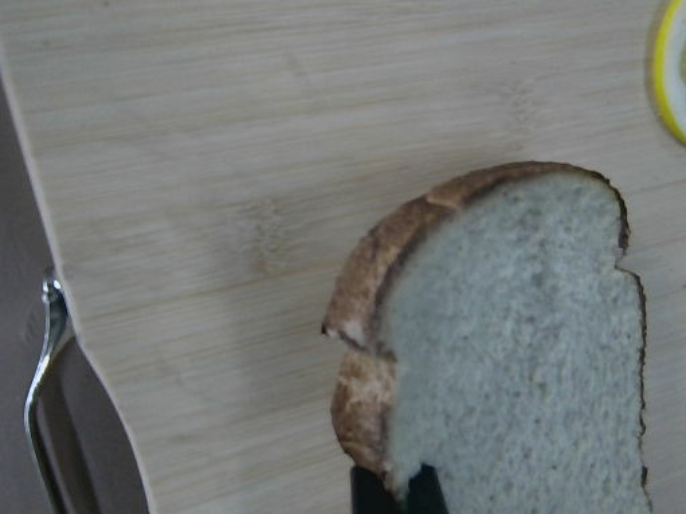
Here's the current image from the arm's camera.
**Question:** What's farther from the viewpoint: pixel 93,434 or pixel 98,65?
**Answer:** Pixel 93,434.

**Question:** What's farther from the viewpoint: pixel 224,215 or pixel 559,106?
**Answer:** Pixel 559,106.

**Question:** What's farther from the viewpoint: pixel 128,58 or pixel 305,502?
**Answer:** Pixel 305,502.

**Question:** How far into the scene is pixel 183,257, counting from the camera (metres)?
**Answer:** 0.150 m.

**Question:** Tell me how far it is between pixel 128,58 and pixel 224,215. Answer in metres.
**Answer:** 0.040 m.

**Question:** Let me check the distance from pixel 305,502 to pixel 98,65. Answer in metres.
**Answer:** 0.124 m.

